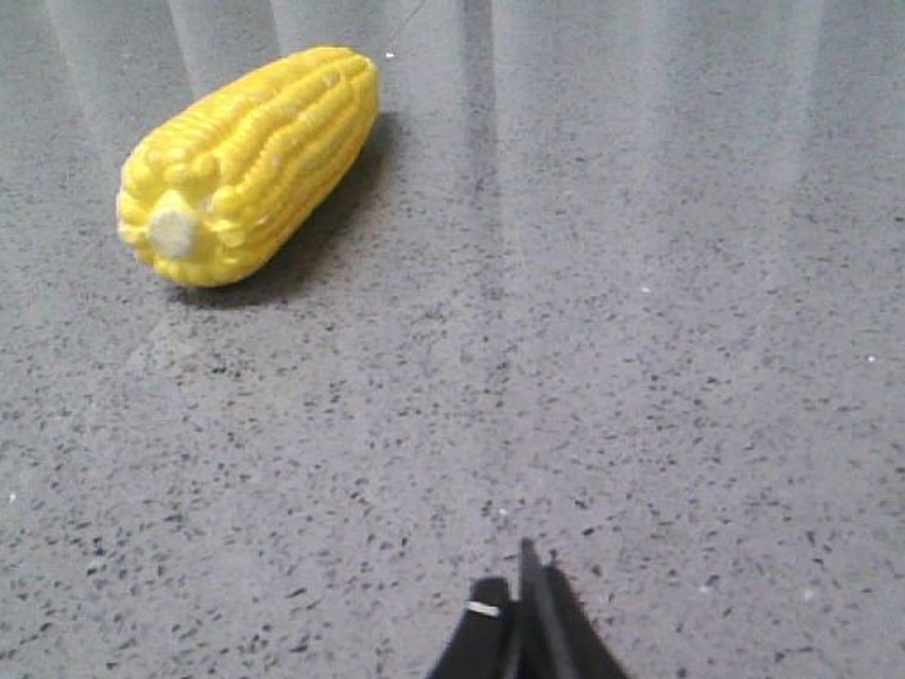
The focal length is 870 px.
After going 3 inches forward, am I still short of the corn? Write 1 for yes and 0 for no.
1
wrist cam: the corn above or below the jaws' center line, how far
Up: 1.6 inches
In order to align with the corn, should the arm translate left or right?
Left
